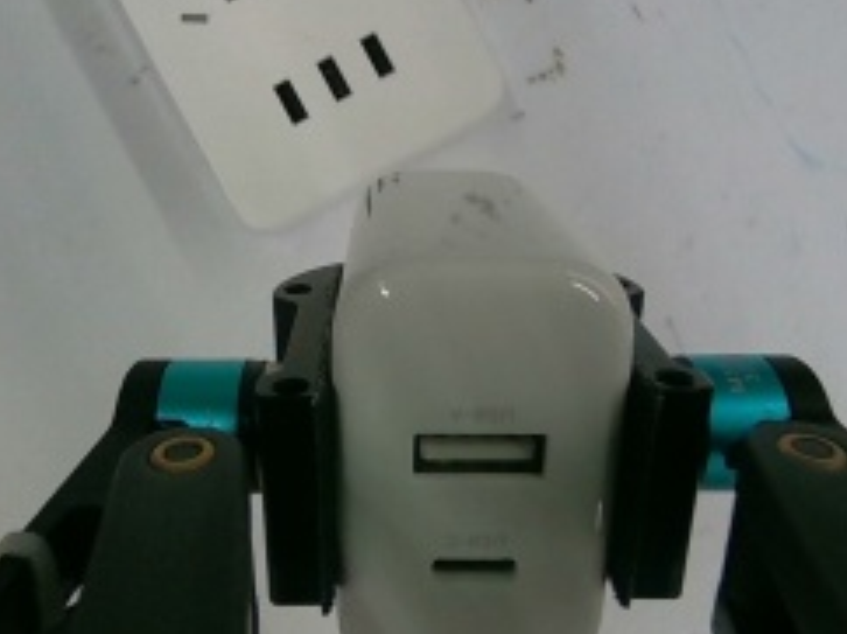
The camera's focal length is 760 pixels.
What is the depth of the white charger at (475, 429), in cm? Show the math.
True span ≈ 3.0 cm
Endpoints: (341, 429), (617, 429)
Apparent span = 617 - 341 = 276 px
Distance from the camera = focal length * true span / apparent span = 760 * 3.0 / 276 = 8.3 cm
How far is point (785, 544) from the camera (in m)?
0.062
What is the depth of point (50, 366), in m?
0.248
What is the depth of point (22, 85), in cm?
24.3
